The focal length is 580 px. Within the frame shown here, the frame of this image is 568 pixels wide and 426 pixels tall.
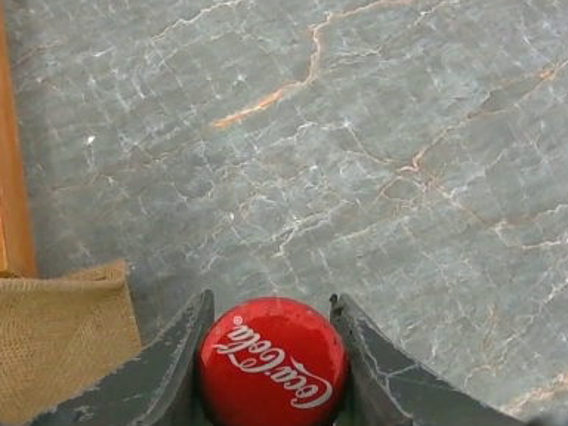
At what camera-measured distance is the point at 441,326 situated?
1.135ft

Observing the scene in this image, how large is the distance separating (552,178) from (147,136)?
0.268m

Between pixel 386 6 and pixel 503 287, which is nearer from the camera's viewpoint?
pixel 503 287

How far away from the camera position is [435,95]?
40.1cm

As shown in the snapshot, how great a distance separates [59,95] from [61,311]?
0.611 feet

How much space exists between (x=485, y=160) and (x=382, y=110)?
7.6 centimetres

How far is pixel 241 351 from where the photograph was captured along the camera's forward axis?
0.107 metres

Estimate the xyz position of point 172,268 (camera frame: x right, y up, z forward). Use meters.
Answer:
(-0.068, -0.034, 0.351)

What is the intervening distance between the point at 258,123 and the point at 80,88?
0.122 metres

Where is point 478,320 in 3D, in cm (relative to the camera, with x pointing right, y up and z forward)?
(11.9, -6.6, 34.8)

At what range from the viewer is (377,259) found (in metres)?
0.359

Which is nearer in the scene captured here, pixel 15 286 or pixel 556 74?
pixel 15 286

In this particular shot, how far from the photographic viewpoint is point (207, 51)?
0.405 metres

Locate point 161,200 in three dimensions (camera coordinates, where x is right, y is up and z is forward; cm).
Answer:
(-7.7, 0.8, 36.6)

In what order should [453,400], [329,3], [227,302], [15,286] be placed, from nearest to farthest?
[453,400], [15,286], [227,302], [329,3]

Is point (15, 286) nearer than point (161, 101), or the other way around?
point (15, 286)

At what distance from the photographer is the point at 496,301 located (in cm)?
35.3

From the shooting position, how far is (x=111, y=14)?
413 mm

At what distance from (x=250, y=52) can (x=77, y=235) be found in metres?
0.170

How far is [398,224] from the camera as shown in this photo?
36.7cm

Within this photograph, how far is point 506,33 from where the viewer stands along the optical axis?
421mm

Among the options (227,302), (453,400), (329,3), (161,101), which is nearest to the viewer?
(453,400)

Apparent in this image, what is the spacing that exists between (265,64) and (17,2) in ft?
0.597
